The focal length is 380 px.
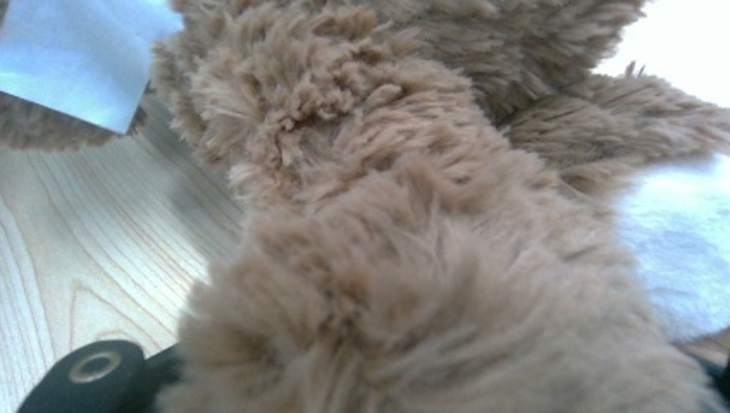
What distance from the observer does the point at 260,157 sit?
8.7cm

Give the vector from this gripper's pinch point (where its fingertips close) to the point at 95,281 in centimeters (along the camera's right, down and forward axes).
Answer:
(-11.9, 2.4, 4.0)

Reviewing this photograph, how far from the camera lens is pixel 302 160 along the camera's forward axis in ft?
0.278

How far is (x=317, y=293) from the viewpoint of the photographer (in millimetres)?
63

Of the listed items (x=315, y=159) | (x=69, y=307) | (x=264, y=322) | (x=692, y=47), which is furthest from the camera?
(x=692, y=47)

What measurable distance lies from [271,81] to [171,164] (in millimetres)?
128

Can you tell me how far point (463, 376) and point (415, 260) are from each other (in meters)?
0.019

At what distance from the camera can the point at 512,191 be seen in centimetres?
7.3

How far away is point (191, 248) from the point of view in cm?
15.4

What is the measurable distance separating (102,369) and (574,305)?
0.081 metres

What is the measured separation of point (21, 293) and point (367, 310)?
0.172 m

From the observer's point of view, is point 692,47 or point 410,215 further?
point 692,47

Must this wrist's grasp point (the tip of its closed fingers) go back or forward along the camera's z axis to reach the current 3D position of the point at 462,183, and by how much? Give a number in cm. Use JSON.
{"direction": "back", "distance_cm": 3.8}

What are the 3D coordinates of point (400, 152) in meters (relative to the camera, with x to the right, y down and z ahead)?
(0.008, -0.012, 0.080)

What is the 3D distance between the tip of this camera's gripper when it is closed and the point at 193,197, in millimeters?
107

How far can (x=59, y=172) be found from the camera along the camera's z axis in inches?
7.97

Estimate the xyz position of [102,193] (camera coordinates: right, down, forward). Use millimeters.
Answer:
(-131, -6, 186)

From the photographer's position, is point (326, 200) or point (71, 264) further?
point (71, 264)

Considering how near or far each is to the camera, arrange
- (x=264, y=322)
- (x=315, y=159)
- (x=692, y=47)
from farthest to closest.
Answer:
1. (x=692, y=47)
2. (x=315, y=159)
3. (x=264, y=322)

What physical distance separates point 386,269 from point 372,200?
1.5cm

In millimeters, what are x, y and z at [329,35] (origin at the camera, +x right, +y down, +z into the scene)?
(-8, -40, 88)

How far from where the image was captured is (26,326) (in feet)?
0.472

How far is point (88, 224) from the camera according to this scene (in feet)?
0.569

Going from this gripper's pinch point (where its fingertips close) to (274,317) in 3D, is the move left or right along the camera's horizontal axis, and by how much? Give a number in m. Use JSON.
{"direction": "left", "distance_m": 0.023}

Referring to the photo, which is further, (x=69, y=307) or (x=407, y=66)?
(x=69, y=307)

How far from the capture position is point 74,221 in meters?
0.177

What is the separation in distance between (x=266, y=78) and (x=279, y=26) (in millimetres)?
13
